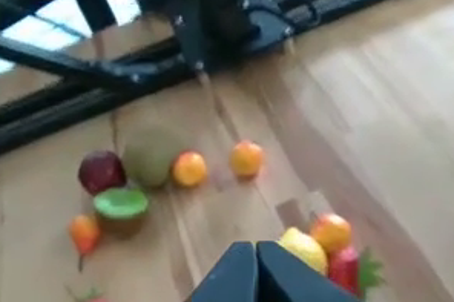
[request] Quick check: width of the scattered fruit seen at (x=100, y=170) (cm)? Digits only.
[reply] 4
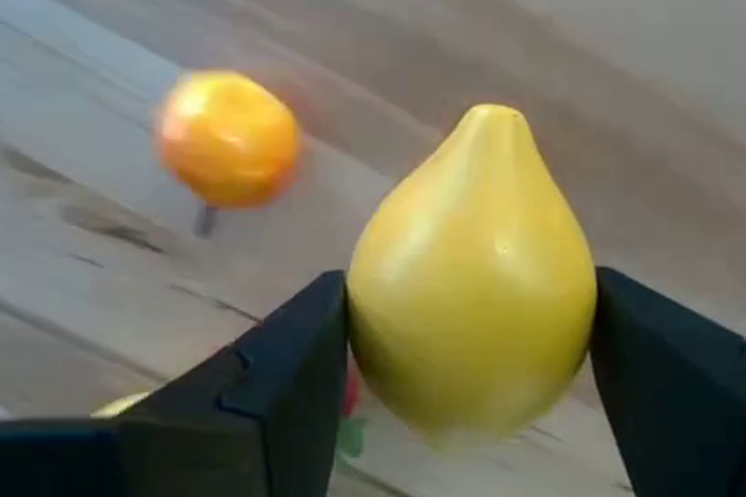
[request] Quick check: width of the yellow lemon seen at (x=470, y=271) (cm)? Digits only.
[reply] 5
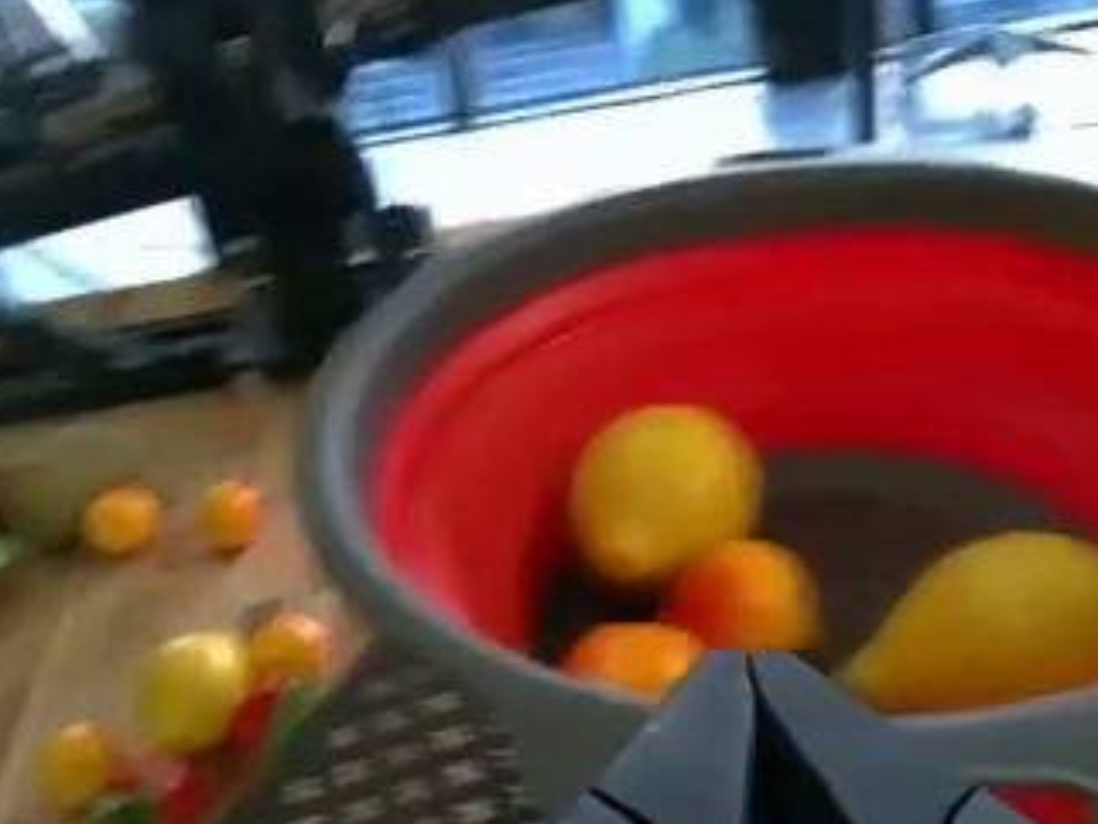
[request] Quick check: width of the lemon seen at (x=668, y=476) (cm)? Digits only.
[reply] 5
